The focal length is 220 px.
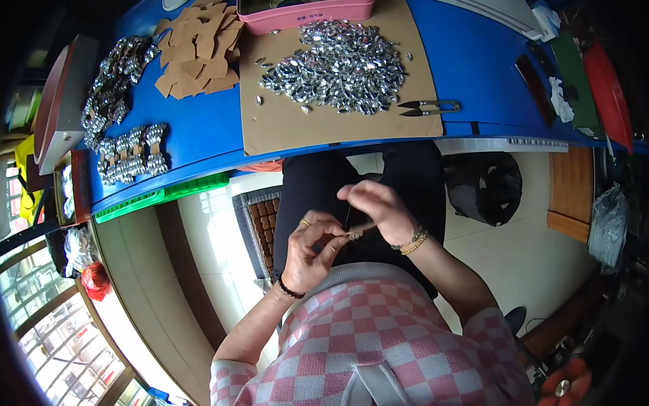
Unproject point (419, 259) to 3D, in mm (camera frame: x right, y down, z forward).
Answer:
(138, 80, 285)

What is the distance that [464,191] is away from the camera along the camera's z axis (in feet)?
2.27

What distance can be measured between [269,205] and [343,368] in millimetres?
373

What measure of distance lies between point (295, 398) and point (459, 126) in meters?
0.40

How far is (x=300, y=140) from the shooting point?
280mm

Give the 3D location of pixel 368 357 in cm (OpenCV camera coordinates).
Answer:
(4.2, 14.6, 16.4)

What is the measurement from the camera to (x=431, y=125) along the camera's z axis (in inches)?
10.80

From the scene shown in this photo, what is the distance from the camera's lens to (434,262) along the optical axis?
271 millimetres

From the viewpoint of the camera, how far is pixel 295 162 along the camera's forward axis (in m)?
0.44

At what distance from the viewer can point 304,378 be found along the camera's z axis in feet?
0.49

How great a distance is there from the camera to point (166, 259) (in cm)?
99.8

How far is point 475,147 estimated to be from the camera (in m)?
0.51

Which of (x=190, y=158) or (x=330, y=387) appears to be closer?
(x=330, y=387)

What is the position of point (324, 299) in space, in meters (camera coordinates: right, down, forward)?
(0.000, 0.147, 0.308)

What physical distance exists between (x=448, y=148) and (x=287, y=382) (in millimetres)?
813

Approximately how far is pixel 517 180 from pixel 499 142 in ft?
1.42

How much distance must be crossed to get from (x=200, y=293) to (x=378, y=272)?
1174 mm

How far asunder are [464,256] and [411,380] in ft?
5.38

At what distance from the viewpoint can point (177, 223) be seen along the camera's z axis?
0.98 m
